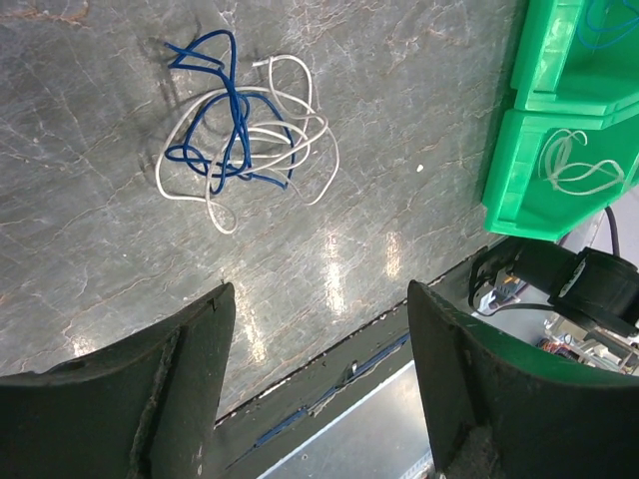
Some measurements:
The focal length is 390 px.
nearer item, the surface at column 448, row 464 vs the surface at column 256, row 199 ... the surface at column 448, row 464
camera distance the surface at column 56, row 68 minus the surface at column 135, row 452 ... 8.4 cm
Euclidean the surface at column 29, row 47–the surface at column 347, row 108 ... 16.5 cm
